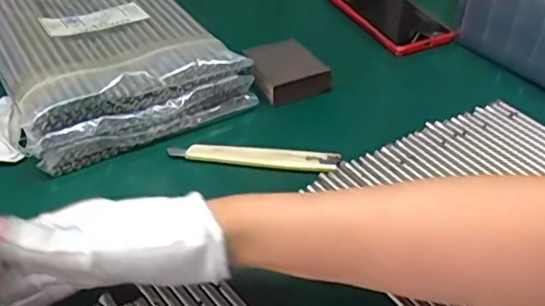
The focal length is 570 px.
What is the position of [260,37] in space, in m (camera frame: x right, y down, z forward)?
(-0.020, -0.184, 0.906)

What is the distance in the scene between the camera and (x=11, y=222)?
10.50 inches

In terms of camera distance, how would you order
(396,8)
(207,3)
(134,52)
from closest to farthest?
(134,52)
(396,8)
(207,3)

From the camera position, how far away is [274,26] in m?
0.878

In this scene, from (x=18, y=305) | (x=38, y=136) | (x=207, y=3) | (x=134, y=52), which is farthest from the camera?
(x=207, y=3)

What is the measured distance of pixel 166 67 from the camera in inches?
18.85

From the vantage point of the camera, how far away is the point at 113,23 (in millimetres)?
526

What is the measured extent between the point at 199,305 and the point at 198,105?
0.194 meters

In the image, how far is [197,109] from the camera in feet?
1.634

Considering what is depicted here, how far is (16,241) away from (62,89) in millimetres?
202

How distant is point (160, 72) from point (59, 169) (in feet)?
0.369

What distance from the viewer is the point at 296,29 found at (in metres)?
0.859

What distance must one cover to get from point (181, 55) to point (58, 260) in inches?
10.12

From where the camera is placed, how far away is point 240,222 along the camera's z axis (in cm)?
31.4

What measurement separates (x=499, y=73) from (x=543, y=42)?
62 mm

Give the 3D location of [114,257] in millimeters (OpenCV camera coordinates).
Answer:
(-77, 51, 279)

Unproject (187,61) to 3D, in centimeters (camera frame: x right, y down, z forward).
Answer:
(-7.2, -7.7, 48.2)

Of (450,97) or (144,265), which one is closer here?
(144,265)

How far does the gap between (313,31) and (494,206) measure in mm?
582

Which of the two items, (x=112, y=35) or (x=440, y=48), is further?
(x=440, y=48)

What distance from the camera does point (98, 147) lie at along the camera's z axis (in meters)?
0.466

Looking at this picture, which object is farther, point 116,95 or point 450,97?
point 450,97

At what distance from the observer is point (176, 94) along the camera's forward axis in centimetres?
47.8
